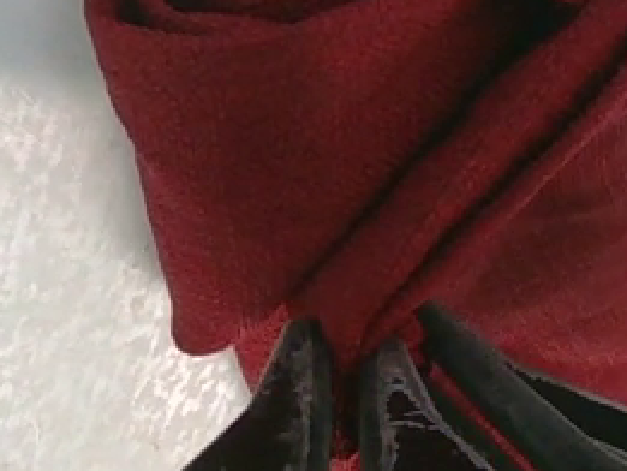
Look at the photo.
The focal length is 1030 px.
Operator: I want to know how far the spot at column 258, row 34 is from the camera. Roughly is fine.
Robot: 0.13 m
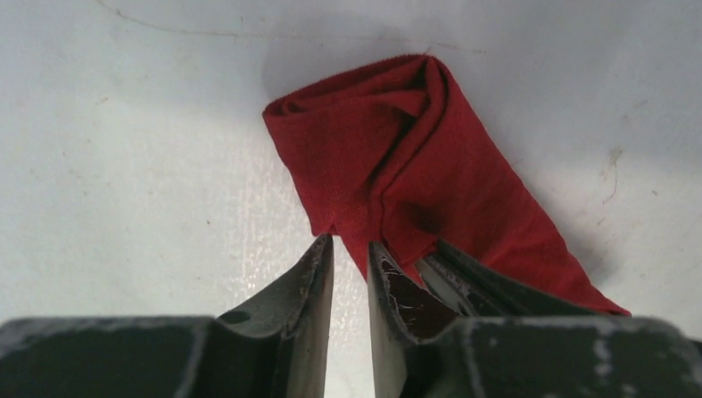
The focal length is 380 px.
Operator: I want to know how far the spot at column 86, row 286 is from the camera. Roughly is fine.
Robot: 0.19 m
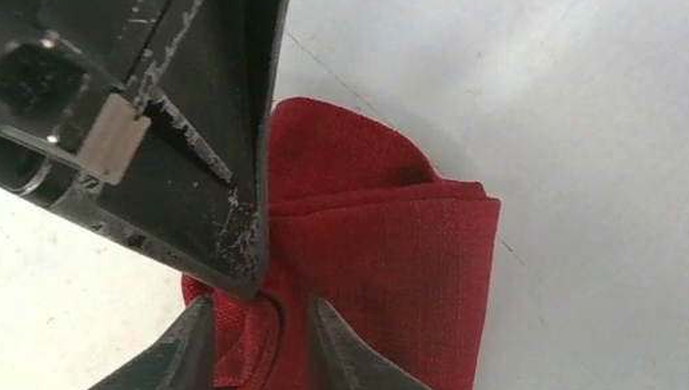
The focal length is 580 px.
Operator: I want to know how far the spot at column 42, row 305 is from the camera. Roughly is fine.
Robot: 0.18 m
